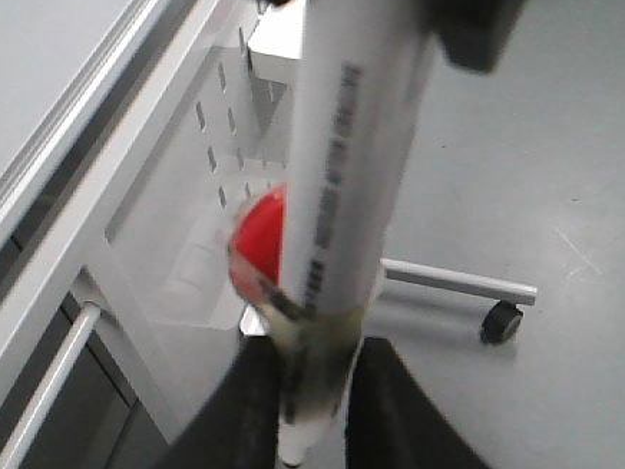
Operator: If I'm looking through this camera, how far away is the surface at [148, 336]?
Robot: 421 mm
Operator: Is the surface at [168, 174] more than 250 mm from where the picture was taken?
Robot: yes
Operator: How far off is the surface at [349, 445] from whoever took this picture?
Robot: 113 mm
Operator: What is the distance between the camera and the surface at [37, 121]?
Robot: 292 mm
Operator: Tell me how far it is between the surface at [50, 191] and the surface at [37, 121].
Robot: 41 mm
